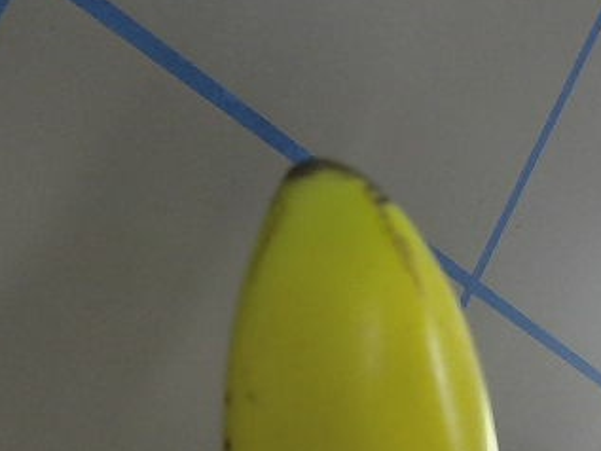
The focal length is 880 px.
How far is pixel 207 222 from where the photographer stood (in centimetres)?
46.3

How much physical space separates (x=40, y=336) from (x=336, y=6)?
236mm

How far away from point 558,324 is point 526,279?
0.246 feet

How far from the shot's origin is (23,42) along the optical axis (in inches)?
14.79

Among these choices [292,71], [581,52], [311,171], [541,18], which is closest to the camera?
[311,171]

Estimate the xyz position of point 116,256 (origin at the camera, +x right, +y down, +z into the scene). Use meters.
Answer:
(-0.090, 0.015, 0.431)

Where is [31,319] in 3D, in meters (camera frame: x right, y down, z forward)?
(-0.126, 0.044, 0.408)

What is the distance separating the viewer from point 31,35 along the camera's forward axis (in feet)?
1.236

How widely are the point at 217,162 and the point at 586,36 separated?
1.101ft

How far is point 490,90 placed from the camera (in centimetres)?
59.3

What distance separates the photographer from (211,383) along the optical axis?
49.2cm

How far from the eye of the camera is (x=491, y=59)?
0.586 meters

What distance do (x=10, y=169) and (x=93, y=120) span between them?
1.78 inches

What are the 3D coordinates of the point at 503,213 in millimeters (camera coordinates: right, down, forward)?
(147, -9, 639)

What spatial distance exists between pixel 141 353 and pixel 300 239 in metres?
0.311

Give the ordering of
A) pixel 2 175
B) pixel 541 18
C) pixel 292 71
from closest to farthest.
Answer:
pixel 2 175
pixel 292 71
pixel 541 18

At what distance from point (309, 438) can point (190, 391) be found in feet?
1.150

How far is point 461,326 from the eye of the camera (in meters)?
0.170

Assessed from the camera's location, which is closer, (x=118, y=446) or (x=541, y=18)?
(x=118, y=446)

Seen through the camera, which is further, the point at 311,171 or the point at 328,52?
the point at 328,52

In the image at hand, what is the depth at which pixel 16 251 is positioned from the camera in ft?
1.297

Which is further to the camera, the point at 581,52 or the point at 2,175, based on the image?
the point at 581,52

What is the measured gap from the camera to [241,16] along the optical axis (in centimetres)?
44.7
